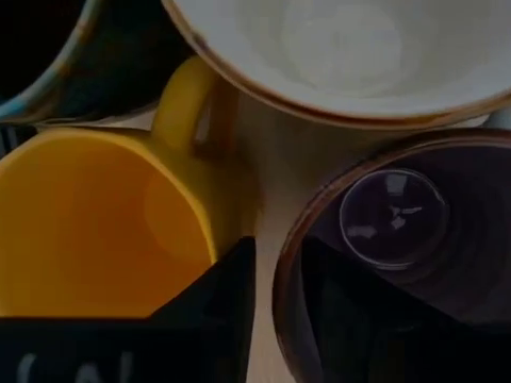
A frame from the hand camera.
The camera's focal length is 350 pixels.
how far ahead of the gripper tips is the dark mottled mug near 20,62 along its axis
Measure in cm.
Around 3.6 centimeters.

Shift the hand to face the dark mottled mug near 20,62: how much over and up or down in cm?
9.5 centimeters to the left, 5.8 centimeters up.

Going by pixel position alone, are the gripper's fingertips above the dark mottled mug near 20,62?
No.

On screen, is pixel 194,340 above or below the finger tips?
Below.

